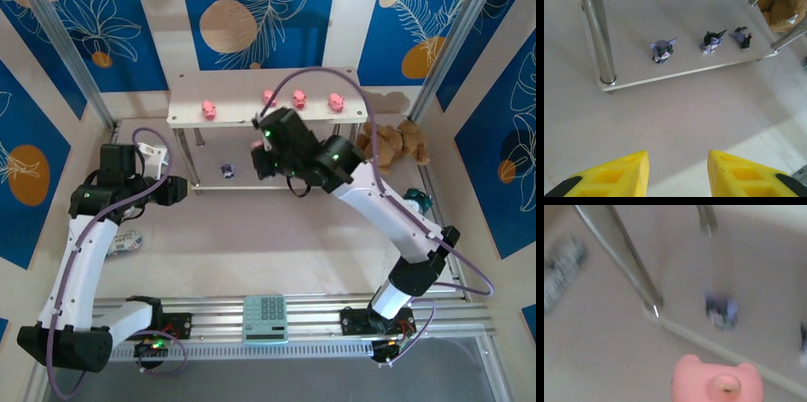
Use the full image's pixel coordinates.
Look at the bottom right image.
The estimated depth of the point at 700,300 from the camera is 447mm.
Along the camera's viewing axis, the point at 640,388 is 475mm out.
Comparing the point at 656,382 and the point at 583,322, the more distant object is the point at 583,322.
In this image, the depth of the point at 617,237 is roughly 332mm.
